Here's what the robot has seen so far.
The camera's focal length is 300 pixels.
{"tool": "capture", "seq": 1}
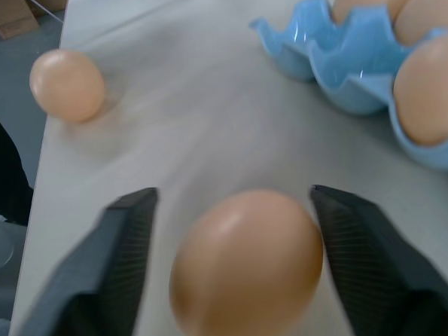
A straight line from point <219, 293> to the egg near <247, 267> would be 9 millimetres long.
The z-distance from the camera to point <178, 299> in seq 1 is 76 millimetres.
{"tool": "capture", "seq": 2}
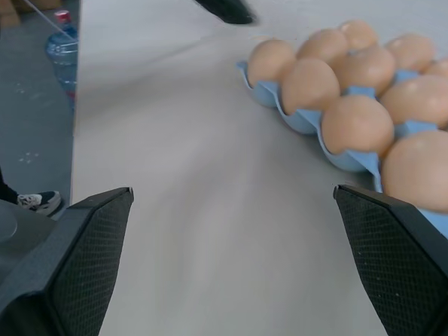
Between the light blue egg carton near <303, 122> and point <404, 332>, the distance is 155 millimetres.
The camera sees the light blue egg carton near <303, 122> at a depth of 205 millimetres.
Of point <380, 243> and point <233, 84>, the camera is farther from point <233, 84>.
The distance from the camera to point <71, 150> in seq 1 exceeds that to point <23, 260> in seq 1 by 48 millimetres.
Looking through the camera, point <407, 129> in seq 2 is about 176 millimetres away.
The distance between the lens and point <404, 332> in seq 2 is 66 millimetres.
